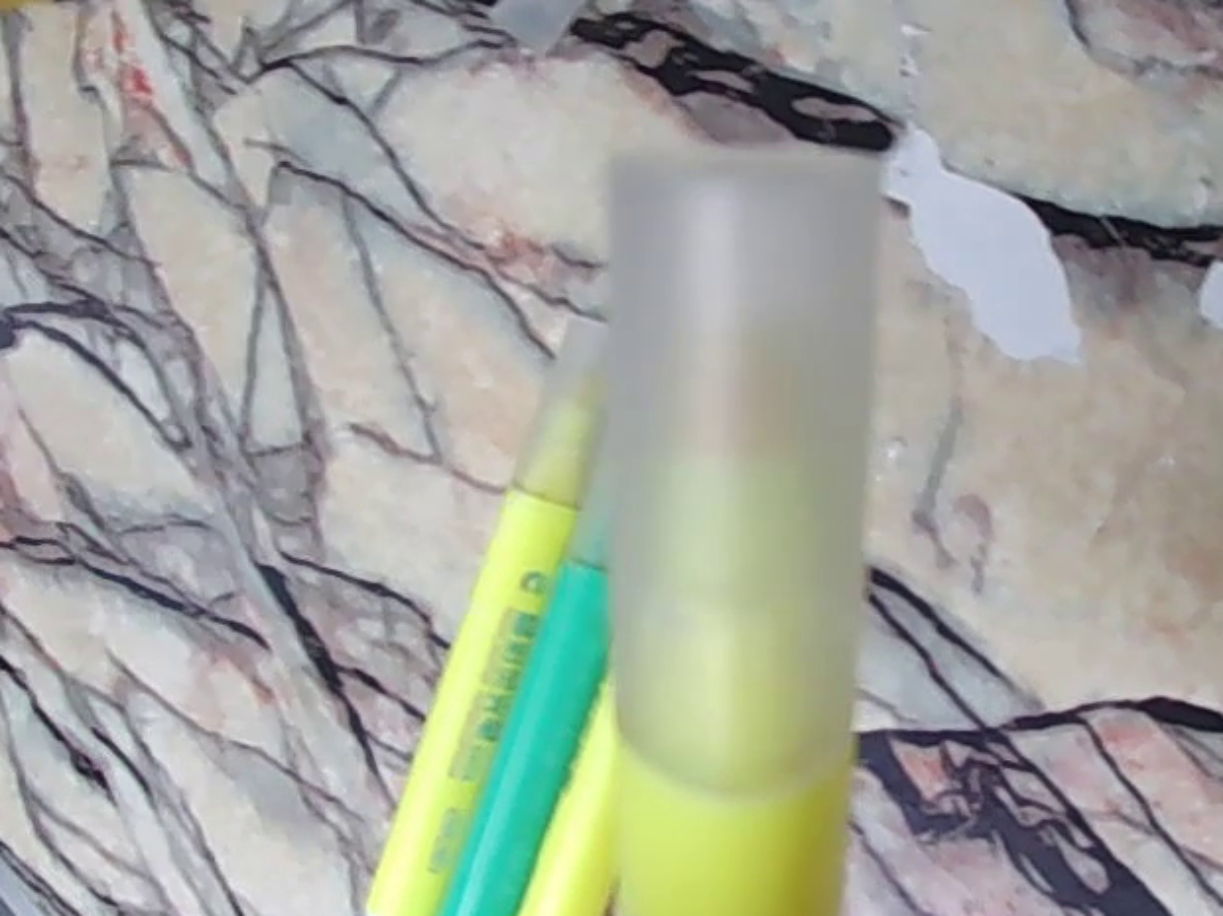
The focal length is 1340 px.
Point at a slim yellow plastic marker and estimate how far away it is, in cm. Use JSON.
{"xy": [743, 257], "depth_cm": 6.7}
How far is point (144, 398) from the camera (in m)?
0.300
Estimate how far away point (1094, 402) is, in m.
0.227
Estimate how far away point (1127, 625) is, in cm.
21.6
